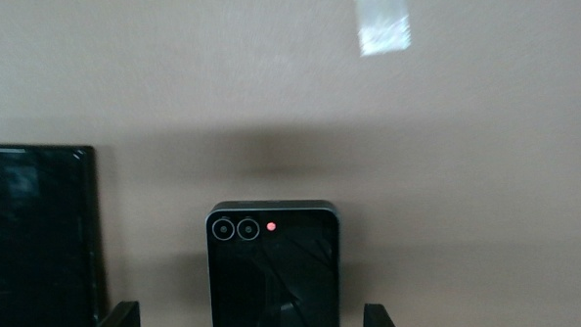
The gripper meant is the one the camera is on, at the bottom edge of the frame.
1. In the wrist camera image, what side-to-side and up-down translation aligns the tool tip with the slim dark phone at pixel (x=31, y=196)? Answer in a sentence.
Pointing the fingers straight at the slim dark phone at pixel (x=31, y=196) calls for a shift of 12.3 centimeters left and 4.3 centimeters up.
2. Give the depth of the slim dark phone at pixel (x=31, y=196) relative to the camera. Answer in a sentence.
The depth of the slim dark phone at pixel (x=31, y=196) is 20.5 centimeters.
